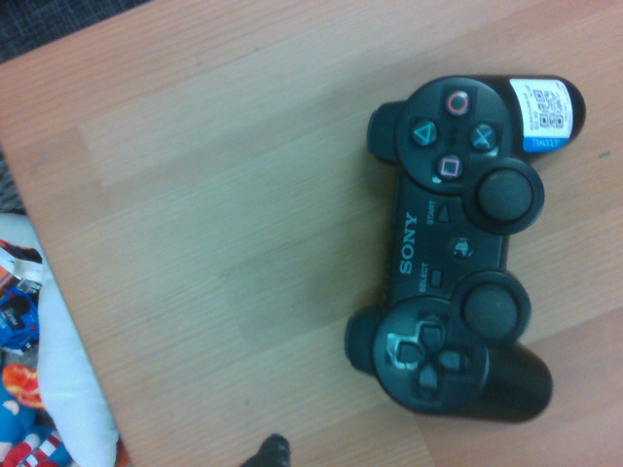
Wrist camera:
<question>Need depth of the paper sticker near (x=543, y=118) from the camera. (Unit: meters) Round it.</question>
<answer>Close to 0.22 m.</answer>
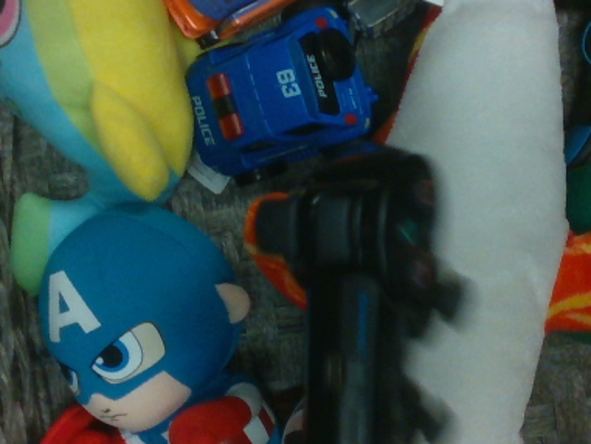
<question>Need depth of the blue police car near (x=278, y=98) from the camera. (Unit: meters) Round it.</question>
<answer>Close to 0.33 m.</answer>
